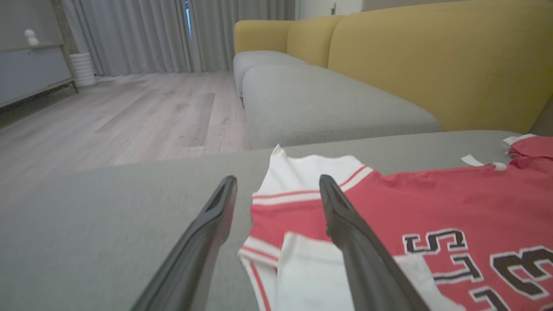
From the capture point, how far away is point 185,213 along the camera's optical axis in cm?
23.6

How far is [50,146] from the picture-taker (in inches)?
45.62

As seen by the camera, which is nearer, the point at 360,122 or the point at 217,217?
the point at 217,217

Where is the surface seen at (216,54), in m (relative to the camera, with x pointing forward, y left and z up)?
(3.169, 0.895, 1.664)

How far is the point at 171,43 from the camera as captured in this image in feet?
9.696

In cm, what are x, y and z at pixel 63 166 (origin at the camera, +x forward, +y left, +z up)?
(98.4, 103.3, -1.1)

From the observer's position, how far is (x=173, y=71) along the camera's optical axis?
10.377 ft

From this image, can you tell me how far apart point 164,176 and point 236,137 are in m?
0.985

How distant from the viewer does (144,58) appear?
301.6 centimetres

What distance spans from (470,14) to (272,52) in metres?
1.836

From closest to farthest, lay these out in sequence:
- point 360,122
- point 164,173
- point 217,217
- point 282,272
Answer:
point 217,217 < point 282,272 < point 164,173 < point 360,122

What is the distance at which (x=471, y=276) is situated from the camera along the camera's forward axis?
6.63 inches

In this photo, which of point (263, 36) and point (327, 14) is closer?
point (327, 14)

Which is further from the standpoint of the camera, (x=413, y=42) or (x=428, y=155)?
(x=413, y=42)

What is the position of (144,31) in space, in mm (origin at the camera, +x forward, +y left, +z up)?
(2846, 1827, 1850)

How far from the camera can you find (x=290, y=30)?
225.8cm

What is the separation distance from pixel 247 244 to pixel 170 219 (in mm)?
99

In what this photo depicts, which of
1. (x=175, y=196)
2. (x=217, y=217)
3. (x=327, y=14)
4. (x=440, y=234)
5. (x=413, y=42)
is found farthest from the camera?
(x=327, y=14)

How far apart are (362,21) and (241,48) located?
170.0 cm

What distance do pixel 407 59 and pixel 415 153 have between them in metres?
0.658

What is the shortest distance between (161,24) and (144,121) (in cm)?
221.7

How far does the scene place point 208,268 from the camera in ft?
0.229

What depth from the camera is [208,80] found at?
8.686ft
